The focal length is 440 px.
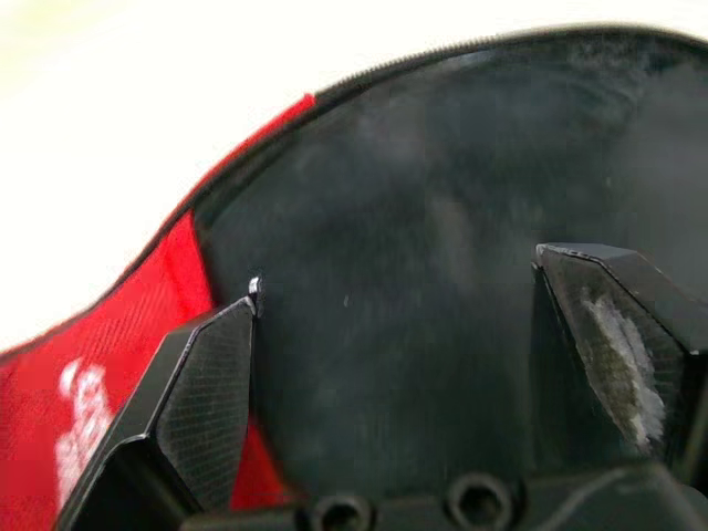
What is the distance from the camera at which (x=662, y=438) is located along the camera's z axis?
0.06 m

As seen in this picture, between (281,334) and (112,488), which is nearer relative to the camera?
(112,488)

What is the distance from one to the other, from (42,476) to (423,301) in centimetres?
10.1

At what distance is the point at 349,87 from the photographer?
132mm

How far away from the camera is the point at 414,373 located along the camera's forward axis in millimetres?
101

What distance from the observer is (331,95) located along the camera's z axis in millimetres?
132

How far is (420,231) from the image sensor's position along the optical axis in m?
0.11

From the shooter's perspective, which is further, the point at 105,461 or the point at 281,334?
the point at 281,334

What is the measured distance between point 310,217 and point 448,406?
5.7cm

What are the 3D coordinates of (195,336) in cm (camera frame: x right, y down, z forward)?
(-2.7, 1.2, 7.6)

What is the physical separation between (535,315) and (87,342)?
111mm

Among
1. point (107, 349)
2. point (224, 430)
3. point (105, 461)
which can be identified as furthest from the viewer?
point (107, 349)

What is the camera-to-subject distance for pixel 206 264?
0.11 m

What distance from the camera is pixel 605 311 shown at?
75mm

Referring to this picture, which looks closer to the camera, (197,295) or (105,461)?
(105,461)

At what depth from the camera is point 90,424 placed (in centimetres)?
10.4

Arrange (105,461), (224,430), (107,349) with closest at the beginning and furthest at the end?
(105,461)
(224,430)
(107,349)

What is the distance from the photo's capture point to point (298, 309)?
0.356 feet

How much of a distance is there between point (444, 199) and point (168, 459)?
0.279 ft

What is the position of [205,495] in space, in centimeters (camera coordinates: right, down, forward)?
(-2.3, 3.7, 6.9)

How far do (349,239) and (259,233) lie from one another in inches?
0.91

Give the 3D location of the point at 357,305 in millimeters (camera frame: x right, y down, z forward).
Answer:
(2, 10, 107)

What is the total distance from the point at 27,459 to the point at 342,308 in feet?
0.28
